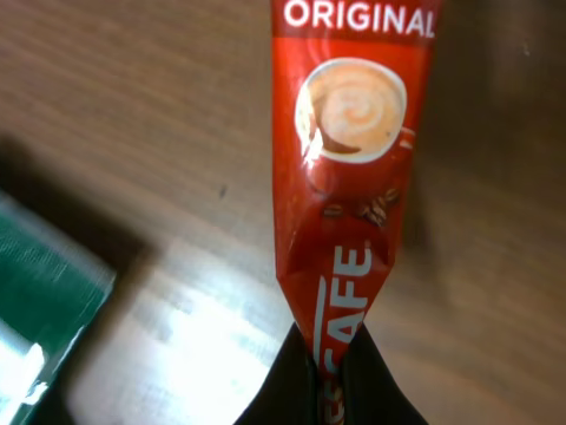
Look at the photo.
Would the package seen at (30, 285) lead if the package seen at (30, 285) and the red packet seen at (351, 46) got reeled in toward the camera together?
no
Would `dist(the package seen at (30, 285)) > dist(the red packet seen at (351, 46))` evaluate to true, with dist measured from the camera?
yes
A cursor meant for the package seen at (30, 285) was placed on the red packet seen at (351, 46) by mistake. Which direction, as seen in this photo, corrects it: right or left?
left
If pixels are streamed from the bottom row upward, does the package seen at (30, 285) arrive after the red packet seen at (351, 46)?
no
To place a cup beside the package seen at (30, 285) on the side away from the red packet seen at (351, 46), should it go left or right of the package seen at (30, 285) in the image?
left
